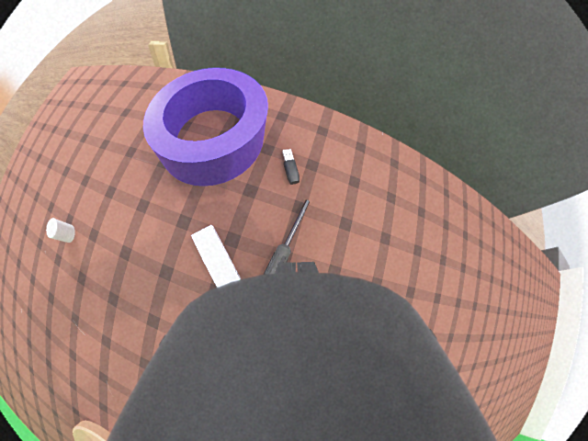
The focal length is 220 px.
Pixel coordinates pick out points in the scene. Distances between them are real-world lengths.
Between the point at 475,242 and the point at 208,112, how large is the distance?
0.408 m

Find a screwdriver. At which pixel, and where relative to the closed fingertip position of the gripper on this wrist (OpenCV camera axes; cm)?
[284, 248], offset (-1.0, -0.4, 6.0)

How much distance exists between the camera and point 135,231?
169mm

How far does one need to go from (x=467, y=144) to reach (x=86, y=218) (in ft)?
3.017

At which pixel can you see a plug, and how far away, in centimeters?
(290, 167), 20.3 centimeters

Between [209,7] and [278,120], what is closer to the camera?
[278,120]

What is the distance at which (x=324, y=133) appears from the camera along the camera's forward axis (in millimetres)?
234

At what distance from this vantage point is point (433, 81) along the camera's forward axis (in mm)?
400

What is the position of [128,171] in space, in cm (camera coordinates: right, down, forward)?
(-17.5, -5.2, 17.9)

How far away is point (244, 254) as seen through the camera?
7.35 inches

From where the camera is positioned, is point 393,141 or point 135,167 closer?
point 135,167

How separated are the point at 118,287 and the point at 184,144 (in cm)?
14.8

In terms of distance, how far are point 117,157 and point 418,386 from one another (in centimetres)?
28.2

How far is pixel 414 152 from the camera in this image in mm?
259

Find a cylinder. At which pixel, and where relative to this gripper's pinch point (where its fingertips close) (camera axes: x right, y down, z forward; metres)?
[60,231], offset (-0.235, -0.017, 0.005)

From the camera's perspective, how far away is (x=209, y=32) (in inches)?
16.66

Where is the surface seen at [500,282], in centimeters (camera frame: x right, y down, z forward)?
(36.5, 11.0, 25.0)

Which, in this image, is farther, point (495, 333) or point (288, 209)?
point (495, 333)

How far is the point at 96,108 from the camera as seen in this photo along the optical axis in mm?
184

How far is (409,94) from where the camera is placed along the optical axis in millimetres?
474

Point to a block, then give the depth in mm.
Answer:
[215, 256], 165 mm
